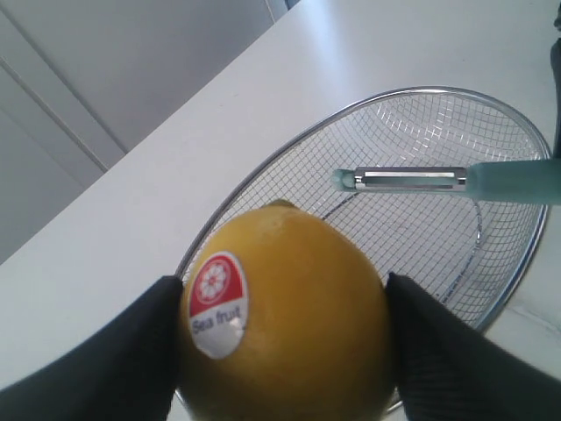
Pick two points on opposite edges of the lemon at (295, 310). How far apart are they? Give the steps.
Real size ≈ 4.9 cm
Opposite edges: (181, 310), (387, 310)
Size in the image = 387 - 181 = 206 px
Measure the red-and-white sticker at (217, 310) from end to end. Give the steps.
Real size ≈ 2.3 cm
Opposite edges: (217, 253), (217, 358)
Size in the image = 358 - 253 = 105 px
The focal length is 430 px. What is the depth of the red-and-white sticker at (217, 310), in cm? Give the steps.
Depth = focal length × real size / size in the image = 430 × 2.3 / 105 = 9.4 cm
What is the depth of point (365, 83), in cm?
50.5
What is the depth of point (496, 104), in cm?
32.5
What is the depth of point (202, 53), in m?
1.013
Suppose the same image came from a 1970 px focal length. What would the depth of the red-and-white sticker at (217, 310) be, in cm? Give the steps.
Depth = focal length × real size / size in the image = 1970 × 2.3 / 105 = 43.2 cm
